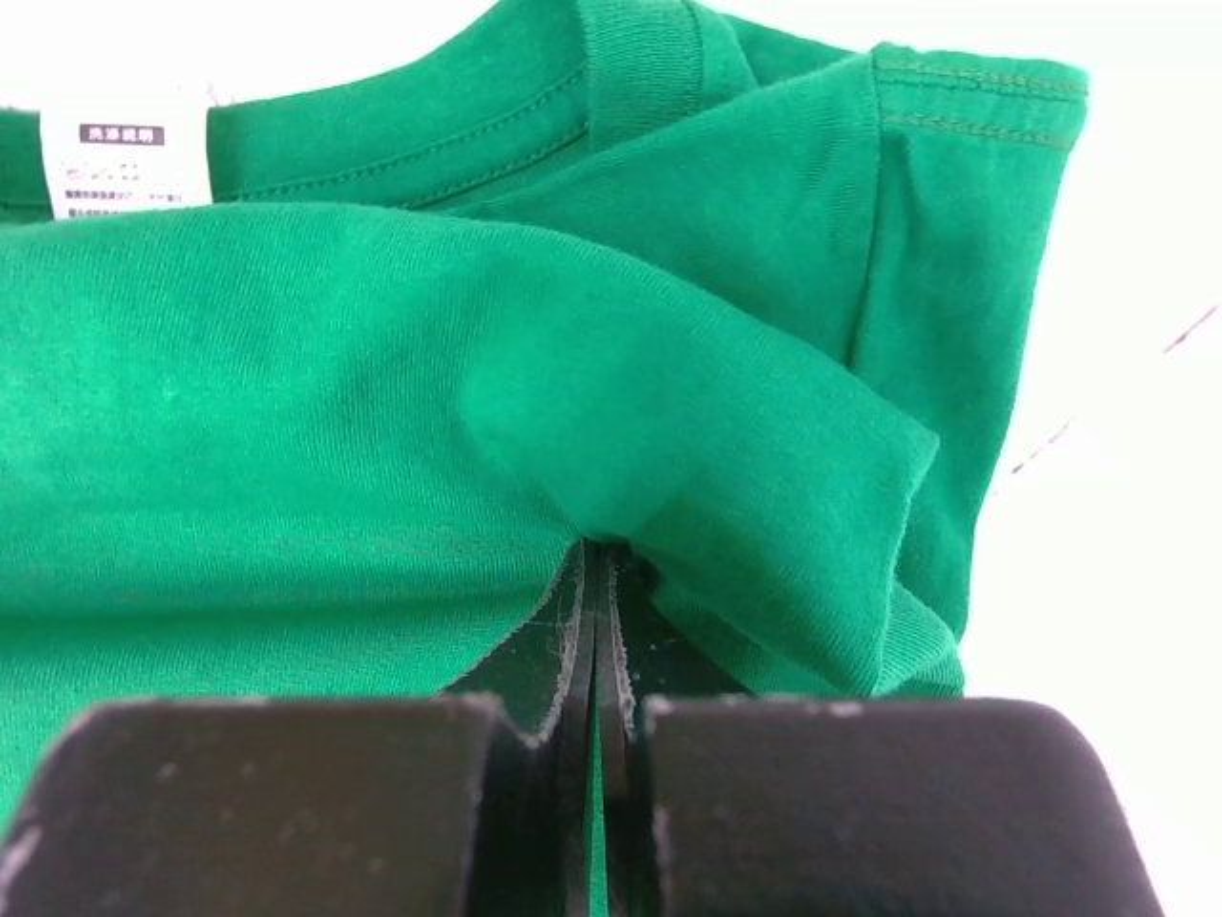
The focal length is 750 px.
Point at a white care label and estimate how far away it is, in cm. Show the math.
Pixel: (117, 157)
Endpoints: (45, 163), (205, 149)
Apparent span = sqrt((205 - 45)^2 + (163 - 149)^2) = 161 px
Physical span ≈ 2.9 cm
Depth = focal length * physical span / apparent span = 750 * 2.9 / 161 = 13.5 cm
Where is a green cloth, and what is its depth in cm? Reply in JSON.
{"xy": [527, 228], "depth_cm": 12.4}
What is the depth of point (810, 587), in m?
0.114
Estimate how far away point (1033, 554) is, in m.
0.166
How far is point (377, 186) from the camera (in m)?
0.137
